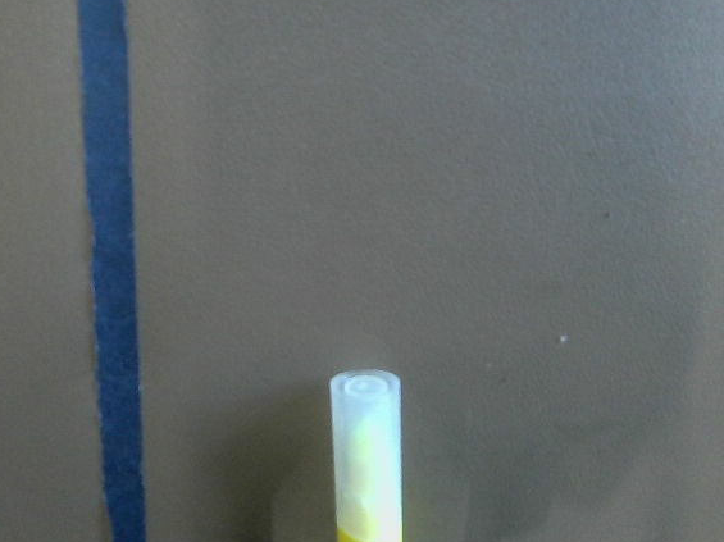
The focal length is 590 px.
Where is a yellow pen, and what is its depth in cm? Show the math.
Pixel: (365, 477)
Edges: (335, 475), (401, 474)
Apparent size = √((401 - 335)² + (475 - 474)²) = 66 px
Actual size ≈ 1.6 cm
Distance from the camera = focal length × actual size / apparent size = 590 × 1.6 / 66 = 14.3 cm
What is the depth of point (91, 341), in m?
0.137
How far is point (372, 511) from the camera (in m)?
0.136
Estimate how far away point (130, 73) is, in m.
0.123
